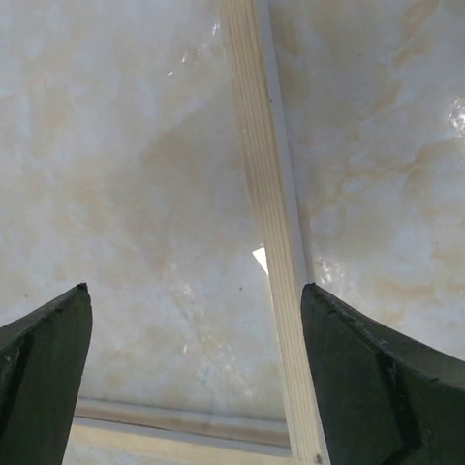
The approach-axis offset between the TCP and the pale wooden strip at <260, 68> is 9.2 centimeters.
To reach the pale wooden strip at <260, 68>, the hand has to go right.
